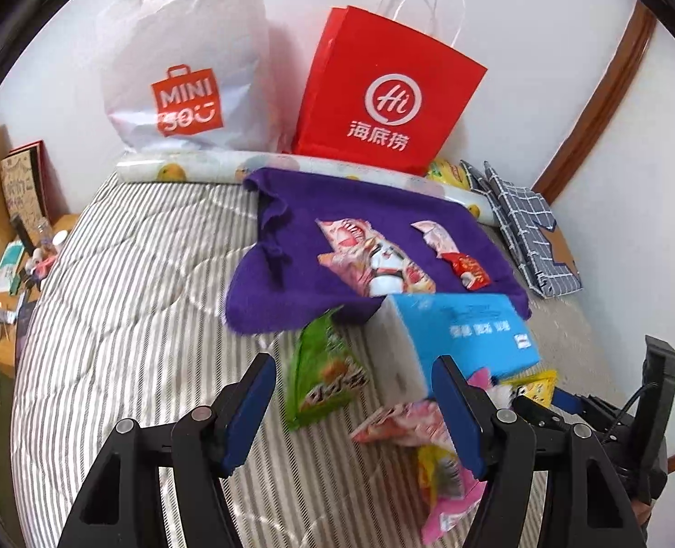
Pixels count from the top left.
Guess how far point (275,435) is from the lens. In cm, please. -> 16.9
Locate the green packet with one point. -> (326,373)
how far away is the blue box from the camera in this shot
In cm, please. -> 19.7
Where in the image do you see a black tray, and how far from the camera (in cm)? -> Not in the image
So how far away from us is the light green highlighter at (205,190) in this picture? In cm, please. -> Not in frame
